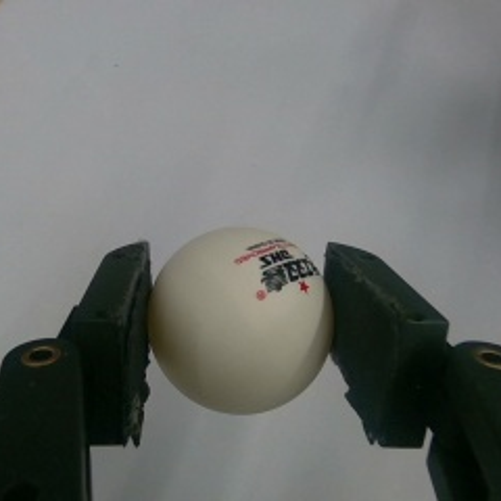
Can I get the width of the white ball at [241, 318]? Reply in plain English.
Best guess: 1.3 inches.
